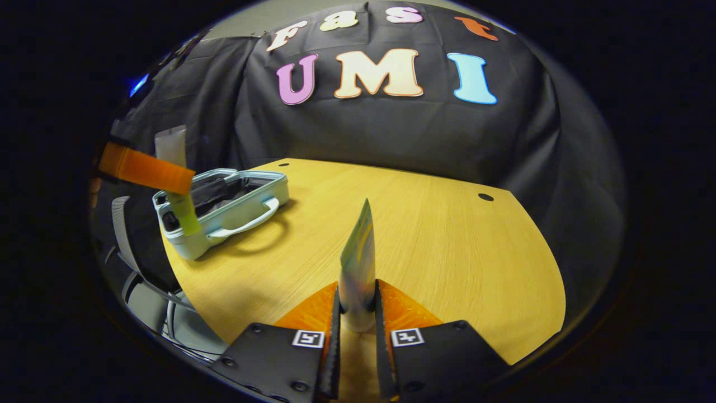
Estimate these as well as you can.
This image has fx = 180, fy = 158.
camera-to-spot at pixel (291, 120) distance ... 78 cm.
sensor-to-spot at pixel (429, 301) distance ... 20 cm.
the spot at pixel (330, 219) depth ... 39 cm.
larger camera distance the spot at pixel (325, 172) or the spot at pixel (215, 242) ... The spot at pixel (325, 172).
